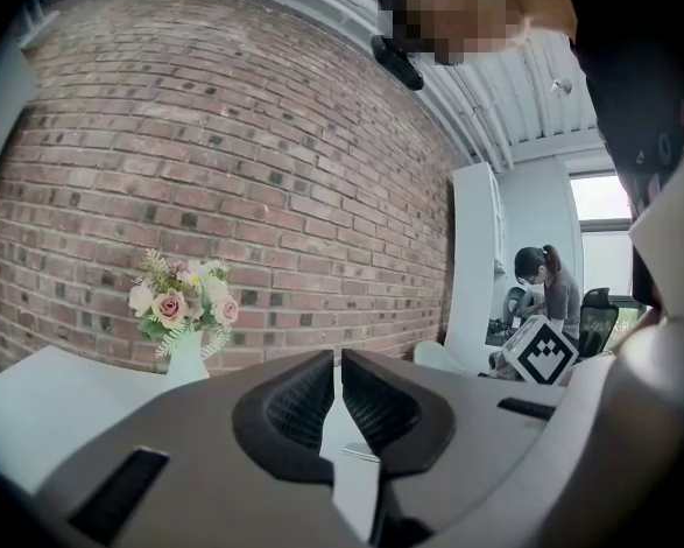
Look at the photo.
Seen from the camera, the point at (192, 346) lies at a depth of 0.227m.
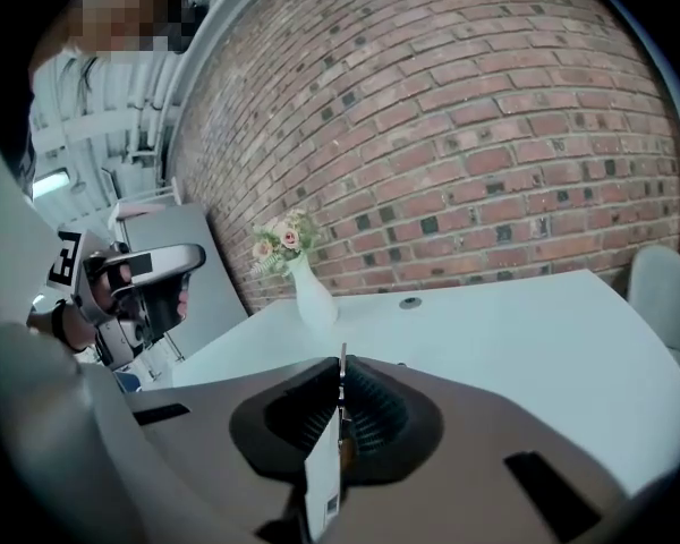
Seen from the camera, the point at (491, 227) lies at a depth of 0.333m.
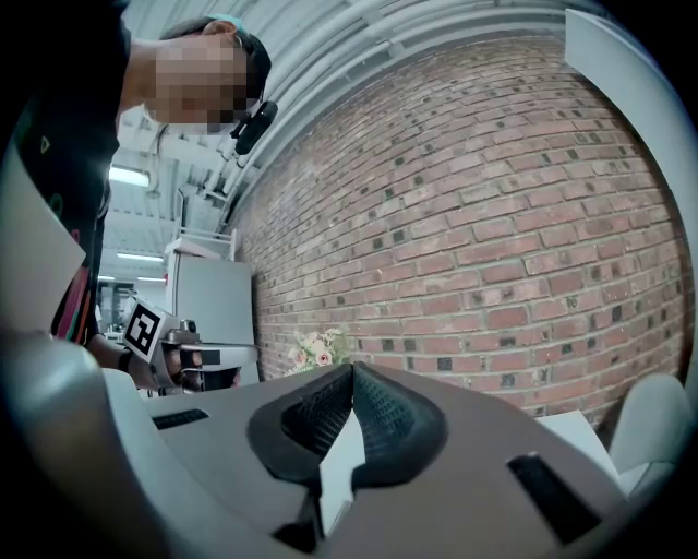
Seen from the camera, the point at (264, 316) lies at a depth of 1.128m.
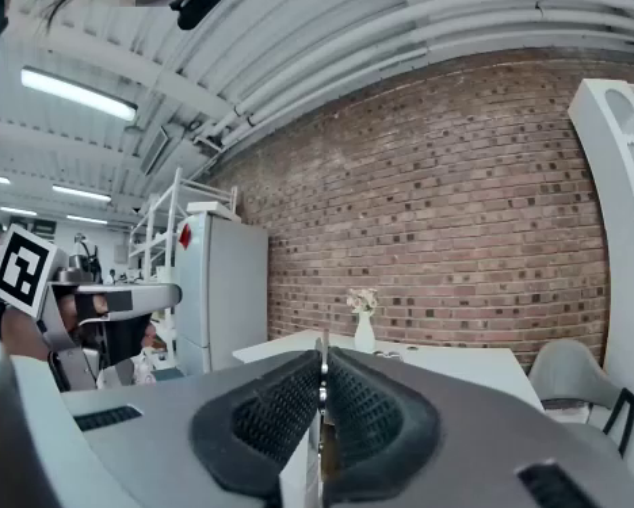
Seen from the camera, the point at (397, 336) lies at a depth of 1.099m.
